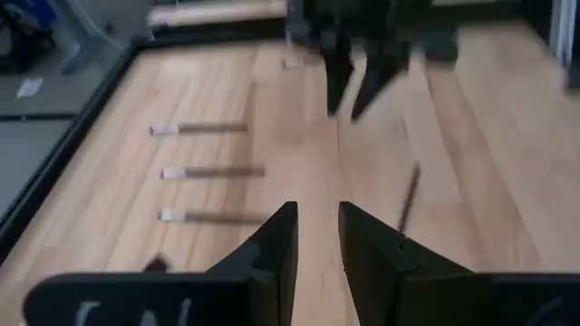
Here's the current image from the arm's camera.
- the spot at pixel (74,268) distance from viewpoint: 12.4 in
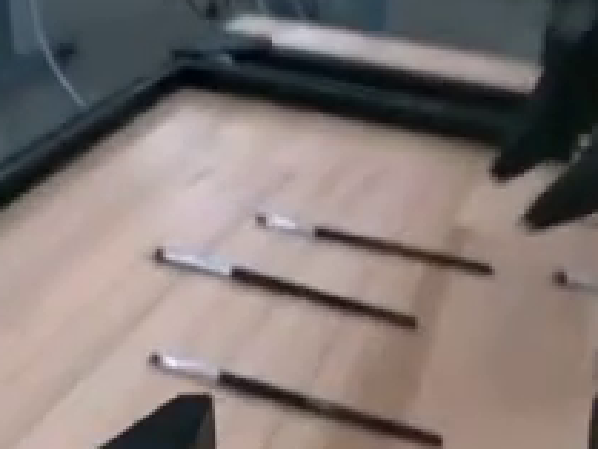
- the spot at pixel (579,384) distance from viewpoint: 16.8 in
